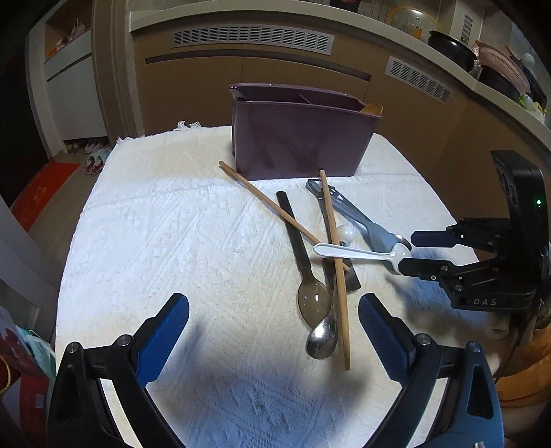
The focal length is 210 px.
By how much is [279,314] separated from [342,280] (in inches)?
2.44

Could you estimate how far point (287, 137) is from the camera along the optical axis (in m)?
0.22

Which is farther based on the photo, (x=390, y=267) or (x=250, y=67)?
(x=250, y=67)

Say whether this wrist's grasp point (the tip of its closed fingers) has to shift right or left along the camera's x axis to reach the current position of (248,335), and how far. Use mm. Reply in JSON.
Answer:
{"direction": "left", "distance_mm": 20}

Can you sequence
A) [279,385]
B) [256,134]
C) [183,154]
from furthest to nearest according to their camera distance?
[183,154], [256,134], [279,385]

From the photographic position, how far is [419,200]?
0.969ft

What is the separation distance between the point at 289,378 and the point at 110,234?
0.754 ft

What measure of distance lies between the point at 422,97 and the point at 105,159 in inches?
66.22

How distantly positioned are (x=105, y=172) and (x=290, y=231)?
29.8 cm

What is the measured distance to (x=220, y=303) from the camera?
16.6 centimetres

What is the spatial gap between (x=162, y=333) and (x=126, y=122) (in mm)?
997

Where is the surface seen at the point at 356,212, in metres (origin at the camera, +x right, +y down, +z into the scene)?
(0.100, -0.027, 0.246)

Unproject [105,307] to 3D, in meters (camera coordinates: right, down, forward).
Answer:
(-0.155, 0.067, 0.141)

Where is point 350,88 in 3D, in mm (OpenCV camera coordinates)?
(262, -502, 569)

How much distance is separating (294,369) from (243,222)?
149mm

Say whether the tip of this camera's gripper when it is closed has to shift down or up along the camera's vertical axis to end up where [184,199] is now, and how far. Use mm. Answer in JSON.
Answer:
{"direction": "up", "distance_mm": 75}

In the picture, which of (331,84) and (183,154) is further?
(331,84)

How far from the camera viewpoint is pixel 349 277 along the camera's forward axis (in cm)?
19.0

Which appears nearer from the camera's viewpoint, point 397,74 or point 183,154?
point 183,154

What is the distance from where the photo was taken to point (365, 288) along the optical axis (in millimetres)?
189

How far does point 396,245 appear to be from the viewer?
7.95 inches

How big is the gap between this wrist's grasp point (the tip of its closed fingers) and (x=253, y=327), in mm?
50

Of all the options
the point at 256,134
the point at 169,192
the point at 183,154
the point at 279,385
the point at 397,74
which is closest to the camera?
the point at 279,385

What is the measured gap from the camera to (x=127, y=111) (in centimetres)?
64.2

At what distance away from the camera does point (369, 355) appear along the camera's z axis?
149 mm

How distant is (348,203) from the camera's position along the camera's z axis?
251mm

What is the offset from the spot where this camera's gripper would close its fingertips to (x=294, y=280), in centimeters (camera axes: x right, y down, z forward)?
(1.8, 0.6, 5.7)
